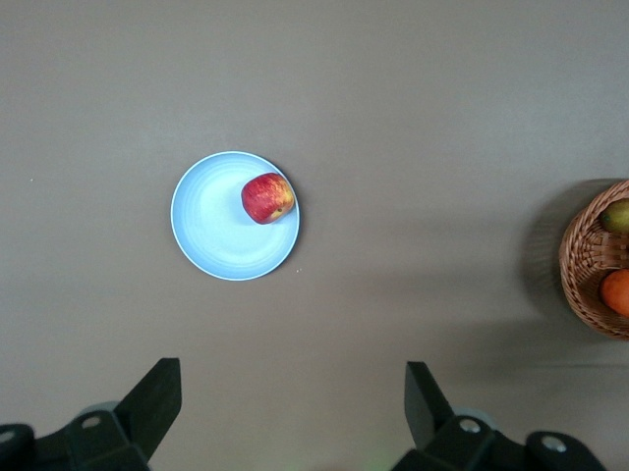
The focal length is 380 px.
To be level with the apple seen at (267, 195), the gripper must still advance 0.37 metres.
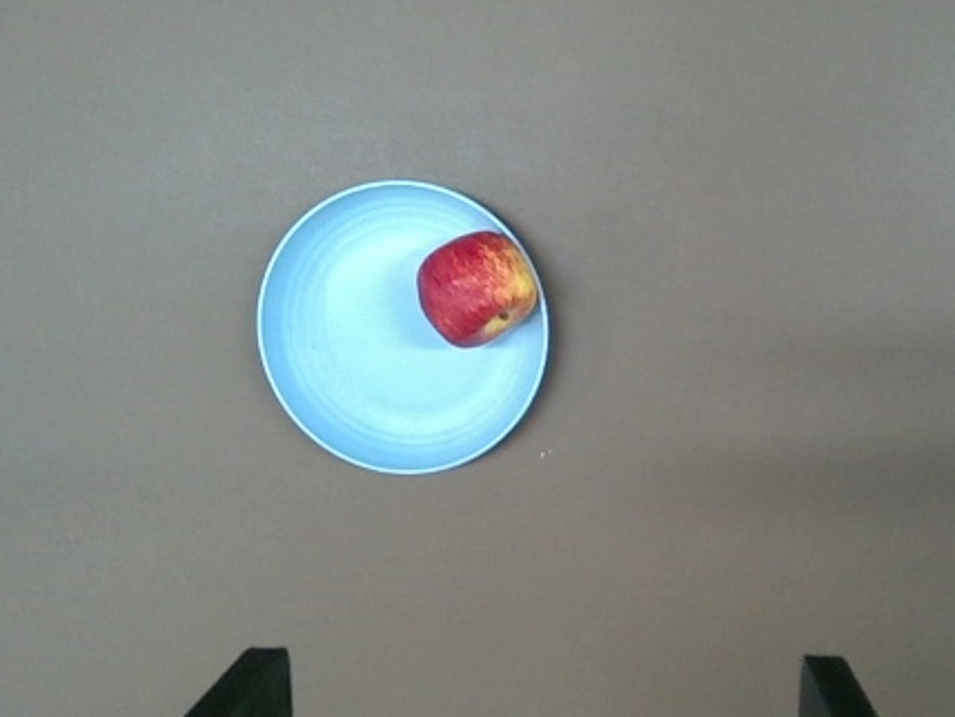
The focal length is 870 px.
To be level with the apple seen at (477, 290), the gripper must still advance 0.37 metres.
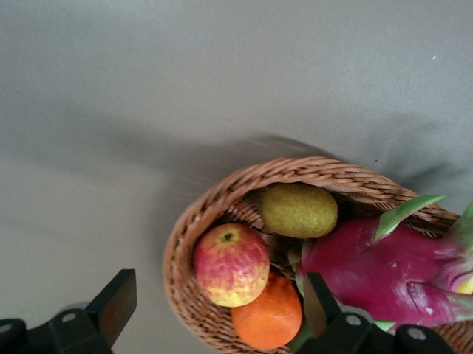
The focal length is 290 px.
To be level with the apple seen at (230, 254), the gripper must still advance 0.08 metres.
